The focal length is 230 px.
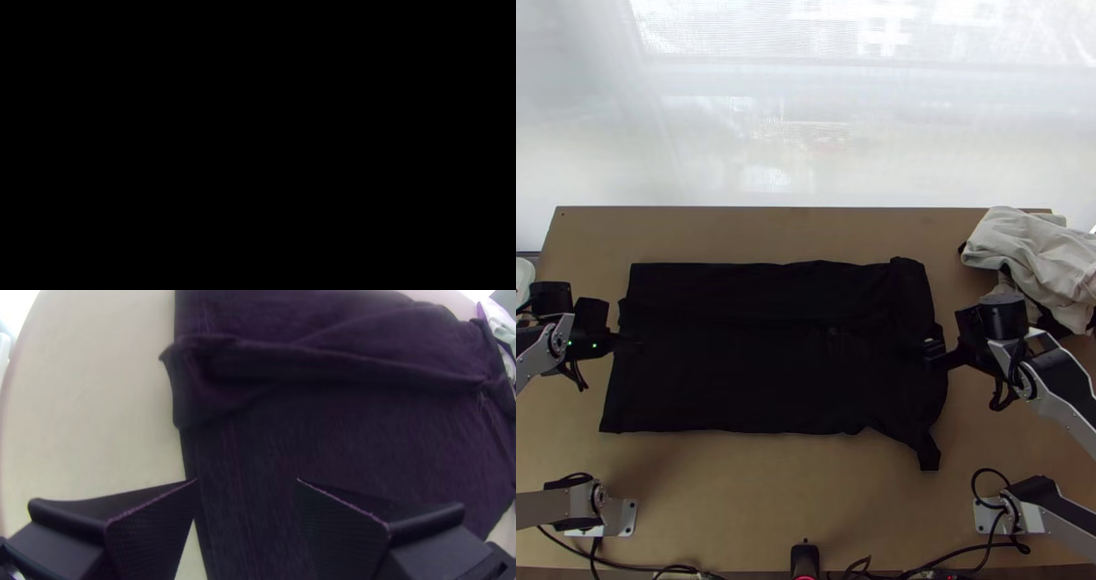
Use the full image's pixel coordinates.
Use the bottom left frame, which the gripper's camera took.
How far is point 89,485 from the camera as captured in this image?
0.125 meters

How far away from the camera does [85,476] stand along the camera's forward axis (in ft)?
0.413

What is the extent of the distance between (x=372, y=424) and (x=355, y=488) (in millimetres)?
55

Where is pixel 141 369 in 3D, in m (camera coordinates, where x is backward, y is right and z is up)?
(-0.151, -0.089, 0.050)

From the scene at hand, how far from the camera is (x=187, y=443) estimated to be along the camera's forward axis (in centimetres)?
14.3

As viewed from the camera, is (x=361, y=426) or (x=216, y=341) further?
(x=361, y=426)

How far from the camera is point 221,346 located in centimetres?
13.4

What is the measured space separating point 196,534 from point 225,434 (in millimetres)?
69

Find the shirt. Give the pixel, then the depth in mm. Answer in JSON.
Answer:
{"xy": [341, 443], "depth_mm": 159}

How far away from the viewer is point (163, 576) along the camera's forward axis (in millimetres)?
67

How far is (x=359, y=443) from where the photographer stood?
0.530 feet

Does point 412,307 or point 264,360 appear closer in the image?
point 264,360

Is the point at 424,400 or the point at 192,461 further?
the point at 424,400

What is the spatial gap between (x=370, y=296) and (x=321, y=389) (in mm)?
165

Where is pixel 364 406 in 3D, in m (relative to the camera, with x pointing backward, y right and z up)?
(-0.169, 0.087, 0.023)

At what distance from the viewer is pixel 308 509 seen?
0.093m

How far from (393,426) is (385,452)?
26mm

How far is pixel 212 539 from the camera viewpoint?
131 mm
